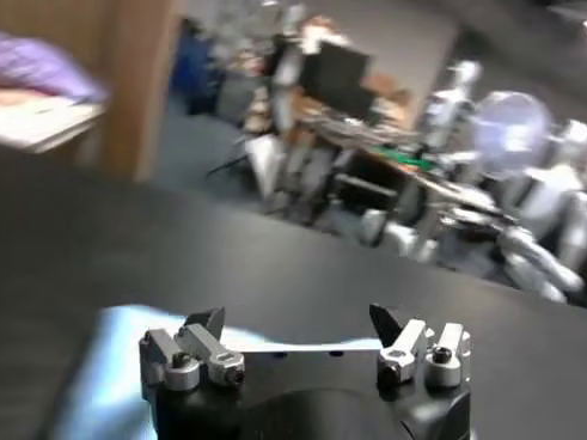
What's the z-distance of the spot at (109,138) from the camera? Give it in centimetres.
102.4 cm

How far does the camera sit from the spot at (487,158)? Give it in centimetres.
163.4 cm

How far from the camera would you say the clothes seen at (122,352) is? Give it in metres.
0.275 m

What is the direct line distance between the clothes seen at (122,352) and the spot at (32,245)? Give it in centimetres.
15.4 cm

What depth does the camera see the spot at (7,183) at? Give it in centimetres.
43.0 cm

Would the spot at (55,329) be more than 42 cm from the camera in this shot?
No

